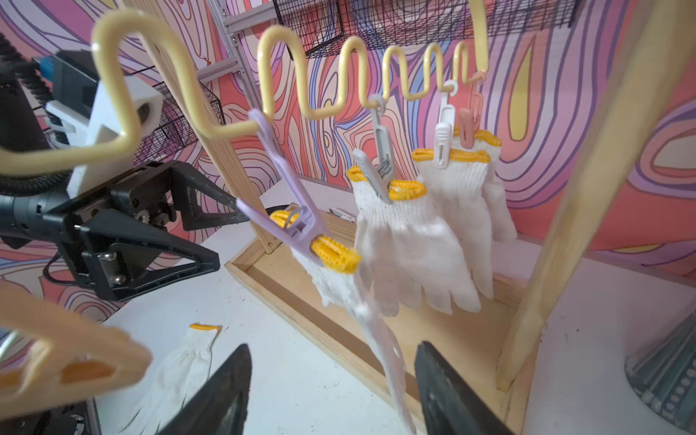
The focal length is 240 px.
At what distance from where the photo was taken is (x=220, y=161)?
48.0 centimetres

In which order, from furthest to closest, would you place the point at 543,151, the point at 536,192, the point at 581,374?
1. the point at 536,192
2. the point at 543,151
3. the point at 581,374

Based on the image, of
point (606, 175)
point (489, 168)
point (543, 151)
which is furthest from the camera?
point (543, 151)

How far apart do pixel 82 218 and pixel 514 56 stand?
1.821ft

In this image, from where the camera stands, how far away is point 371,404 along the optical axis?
357 mm

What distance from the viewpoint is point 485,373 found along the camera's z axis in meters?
0.347

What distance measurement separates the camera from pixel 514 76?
1.289 feet

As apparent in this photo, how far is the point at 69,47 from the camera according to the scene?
0.514m

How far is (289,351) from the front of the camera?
44.2 cm

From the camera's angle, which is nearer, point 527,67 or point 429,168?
point 429,168

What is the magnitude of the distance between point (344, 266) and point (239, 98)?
83.8cm

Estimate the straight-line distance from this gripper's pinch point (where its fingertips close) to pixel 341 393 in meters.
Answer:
0.346

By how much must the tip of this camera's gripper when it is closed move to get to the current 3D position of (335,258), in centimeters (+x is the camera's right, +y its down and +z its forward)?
(-0.1, -3.0, 3.5)

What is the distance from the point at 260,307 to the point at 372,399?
283 millimetres

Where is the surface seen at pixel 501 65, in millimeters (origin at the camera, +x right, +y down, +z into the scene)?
(269, -229, 396)

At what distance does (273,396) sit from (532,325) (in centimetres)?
37.5

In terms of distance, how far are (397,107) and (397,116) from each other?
0.020 meters

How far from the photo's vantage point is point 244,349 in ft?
0.309

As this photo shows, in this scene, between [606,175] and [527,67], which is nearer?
[606,175]

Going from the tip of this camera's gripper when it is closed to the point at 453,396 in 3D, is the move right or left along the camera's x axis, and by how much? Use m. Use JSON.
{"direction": "right", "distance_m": 0.031}

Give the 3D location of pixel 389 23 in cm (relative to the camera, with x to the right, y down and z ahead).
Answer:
(10.3, -34.4, 46.5)

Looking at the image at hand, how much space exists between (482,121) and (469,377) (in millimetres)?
405

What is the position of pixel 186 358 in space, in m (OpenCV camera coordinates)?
(-0.290, 0.256, 0.473)

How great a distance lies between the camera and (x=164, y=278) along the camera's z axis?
7.59 inches

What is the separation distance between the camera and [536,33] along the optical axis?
35.2 centimetres

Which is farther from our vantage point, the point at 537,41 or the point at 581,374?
the point at 537,41

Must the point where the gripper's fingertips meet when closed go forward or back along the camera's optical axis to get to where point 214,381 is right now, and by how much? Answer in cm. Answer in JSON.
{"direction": "back", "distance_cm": 1.8}
